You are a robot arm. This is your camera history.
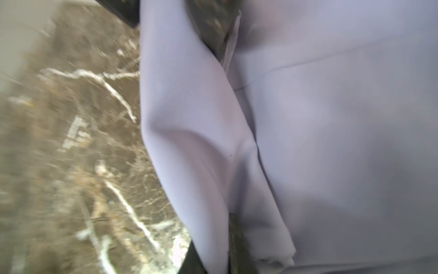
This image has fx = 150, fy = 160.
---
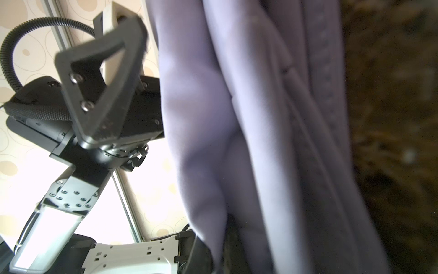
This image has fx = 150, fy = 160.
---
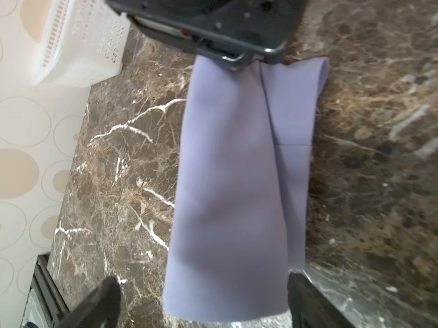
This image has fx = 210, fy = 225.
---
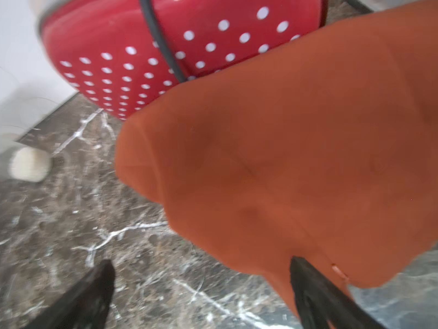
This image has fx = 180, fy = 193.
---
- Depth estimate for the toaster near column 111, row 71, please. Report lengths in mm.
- Maybe 156mm.
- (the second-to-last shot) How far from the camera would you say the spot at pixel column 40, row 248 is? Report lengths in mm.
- It's 500mm away.
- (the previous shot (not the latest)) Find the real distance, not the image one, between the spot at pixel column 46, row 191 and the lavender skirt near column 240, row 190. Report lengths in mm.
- Estimated: 578mm.
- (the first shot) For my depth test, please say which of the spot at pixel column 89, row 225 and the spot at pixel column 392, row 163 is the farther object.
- Looks like the spot at pixel column 89, row 225.
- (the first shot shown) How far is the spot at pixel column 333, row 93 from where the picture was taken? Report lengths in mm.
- It's about 96mm away.
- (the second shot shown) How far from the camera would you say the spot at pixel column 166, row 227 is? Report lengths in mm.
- That's 733mm.
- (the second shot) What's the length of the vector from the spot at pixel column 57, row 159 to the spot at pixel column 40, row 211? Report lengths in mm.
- Close to 85mm.
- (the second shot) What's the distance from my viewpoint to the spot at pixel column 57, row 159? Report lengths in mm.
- Depth: 185mm.
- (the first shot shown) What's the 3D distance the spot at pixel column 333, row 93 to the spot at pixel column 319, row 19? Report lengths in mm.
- I'd say 52mm.
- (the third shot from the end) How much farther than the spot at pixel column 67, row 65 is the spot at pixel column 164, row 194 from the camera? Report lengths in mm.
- By about 583mm.
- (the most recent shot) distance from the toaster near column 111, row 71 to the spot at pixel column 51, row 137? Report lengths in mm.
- Estimated: 354mm.
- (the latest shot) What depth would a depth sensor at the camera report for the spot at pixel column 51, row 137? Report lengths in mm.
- Close to 374mm.
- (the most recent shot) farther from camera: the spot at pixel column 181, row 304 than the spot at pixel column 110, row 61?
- Yep
